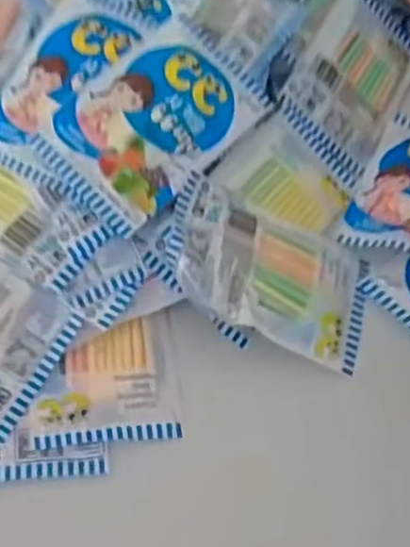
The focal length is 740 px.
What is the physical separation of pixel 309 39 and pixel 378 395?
195 millimetres

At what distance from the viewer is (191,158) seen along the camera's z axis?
0.34 meters

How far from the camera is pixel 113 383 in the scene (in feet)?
1.06

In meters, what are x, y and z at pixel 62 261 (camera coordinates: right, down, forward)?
(-0.064, -0.005, 0.328)

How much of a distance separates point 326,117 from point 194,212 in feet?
0.34

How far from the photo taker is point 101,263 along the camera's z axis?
1.081 ft

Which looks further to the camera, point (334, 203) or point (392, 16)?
point (392, 16)

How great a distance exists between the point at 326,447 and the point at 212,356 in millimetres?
64

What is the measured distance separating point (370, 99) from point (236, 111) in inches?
3.78

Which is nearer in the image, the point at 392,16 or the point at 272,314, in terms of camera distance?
the point at 272,314

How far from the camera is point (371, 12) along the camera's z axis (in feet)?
1.40

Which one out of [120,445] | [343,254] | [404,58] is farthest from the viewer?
[404,58]

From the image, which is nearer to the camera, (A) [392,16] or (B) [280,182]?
(B) [280,182]

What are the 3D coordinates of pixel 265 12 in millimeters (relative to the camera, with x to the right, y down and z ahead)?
(31, -134, 377)

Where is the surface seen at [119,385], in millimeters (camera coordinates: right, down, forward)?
(-37, 48, 324)

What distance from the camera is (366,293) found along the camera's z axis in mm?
358

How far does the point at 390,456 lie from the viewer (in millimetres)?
324

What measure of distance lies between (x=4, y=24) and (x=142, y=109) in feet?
0.37

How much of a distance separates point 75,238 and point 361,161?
166mm

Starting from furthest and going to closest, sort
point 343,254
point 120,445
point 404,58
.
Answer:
point 404,58, point 343,254, point 120,445

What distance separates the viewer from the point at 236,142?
0.36m

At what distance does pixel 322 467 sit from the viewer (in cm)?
33.0

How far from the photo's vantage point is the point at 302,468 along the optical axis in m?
0.33
